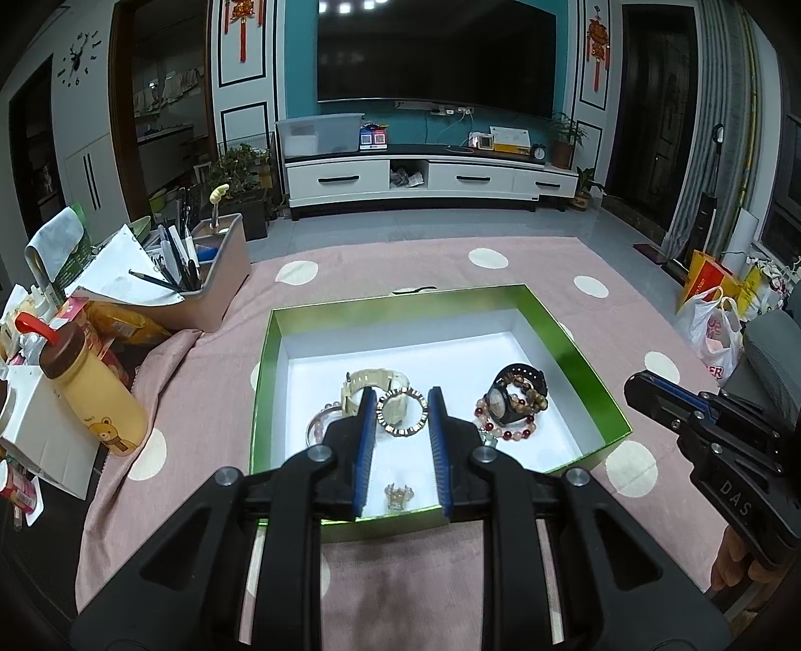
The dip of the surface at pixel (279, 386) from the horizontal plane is 88°.
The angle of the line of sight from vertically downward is 48°.
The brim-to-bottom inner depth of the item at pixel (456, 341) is 6.9 cm.
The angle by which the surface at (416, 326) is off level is 87°.
